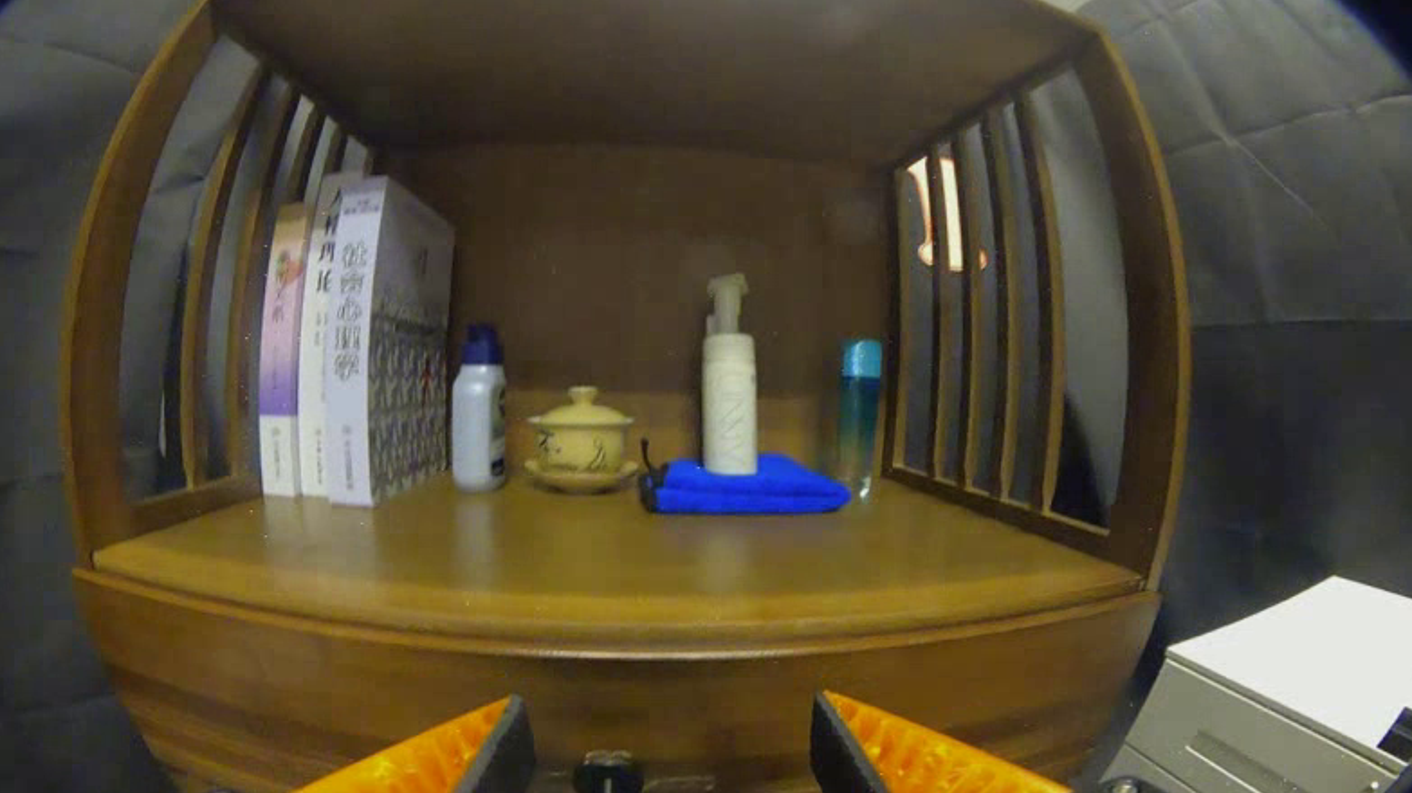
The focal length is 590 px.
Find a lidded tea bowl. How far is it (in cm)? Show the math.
Pixel: (581, 440)
Opposite edges: (534, 437), (628, 437)
Size in the image = 628 - 534 = 94 px
Physical size ≈ 6.9 cm
Distance from the camera = focal length * physical size / size in the image = 590 * 6.9 / 94 = 43.3 cm
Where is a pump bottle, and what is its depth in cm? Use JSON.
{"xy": [729, 386], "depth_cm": 45.9}
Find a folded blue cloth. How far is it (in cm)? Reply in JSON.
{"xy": [749, 487], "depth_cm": 39.1}
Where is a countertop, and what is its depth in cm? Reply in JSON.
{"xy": [612, 561], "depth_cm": 28.4}
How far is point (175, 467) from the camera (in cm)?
26.6
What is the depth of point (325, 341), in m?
0.334
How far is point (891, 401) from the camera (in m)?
0.546
